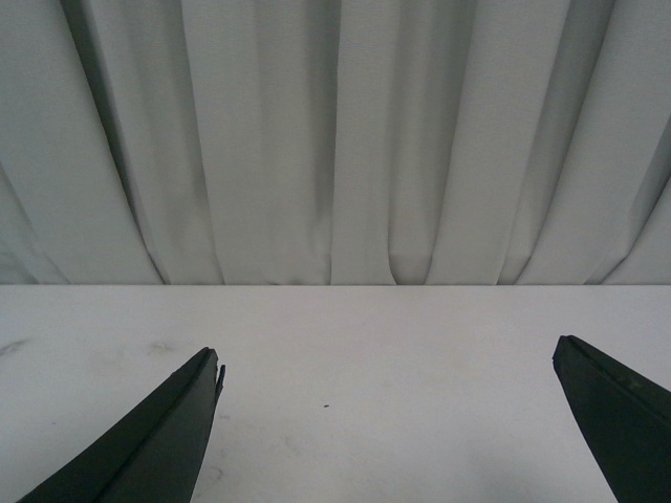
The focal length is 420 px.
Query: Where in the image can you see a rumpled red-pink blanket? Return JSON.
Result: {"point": null}
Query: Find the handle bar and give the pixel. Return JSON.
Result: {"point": null}
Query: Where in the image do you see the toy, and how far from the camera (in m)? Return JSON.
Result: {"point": null, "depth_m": null}
Query: ok so the surface at <105, 468> and the table located at <368, 326>, which one is further away from the camera in this shot
Return JSON.
Result: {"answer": "table located at <368, 326>"}
